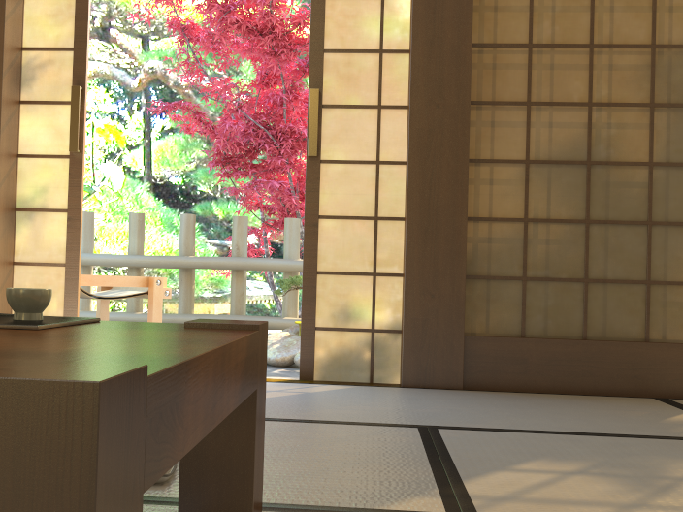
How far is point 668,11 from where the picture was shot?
373 cm

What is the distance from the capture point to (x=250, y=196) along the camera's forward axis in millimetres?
7150

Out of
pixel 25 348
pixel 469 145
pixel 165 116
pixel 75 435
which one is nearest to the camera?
pixel 75 435

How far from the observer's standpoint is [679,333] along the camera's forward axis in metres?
3.69

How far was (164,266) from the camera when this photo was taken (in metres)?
6.38

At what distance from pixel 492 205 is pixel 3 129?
2.17 meters

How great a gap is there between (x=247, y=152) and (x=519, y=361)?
12.6 ft

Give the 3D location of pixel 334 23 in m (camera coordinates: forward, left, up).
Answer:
(3.89, 0.03, 1.05)

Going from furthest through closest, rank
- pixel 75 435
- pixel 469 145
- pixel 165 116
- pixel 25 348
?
pixel 165 116 > pixel 469 145 > pixel 25 348 > pixel 75 435

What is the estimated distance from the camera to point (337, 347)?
3841mm

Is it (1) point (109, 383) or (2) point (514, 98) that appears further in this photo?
(2) point (514, 98)

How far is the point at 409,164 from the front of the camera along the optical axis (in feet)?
12.0

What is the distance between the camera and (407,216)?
365 cm

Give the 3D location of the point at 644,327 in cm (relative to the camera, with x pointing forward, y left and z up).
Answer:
(369, -127, -30)

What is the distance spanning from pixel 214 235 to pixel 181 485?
862cm

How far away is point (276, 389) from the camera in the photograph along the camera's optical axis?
338 cm

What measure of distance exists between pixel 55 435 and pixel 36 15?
12.4 ft

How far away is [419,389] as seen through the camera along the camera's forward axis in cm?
356

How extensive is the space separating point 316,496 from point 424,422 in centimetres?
104

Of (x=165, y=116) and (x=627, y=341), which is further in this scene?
(x=165, y=116)

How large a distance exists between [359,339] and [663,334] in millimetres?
1276

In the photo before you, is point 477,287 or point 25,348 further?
point 477,287

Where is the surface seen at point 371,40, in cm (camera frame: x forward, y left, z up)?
(388, -13, 97)
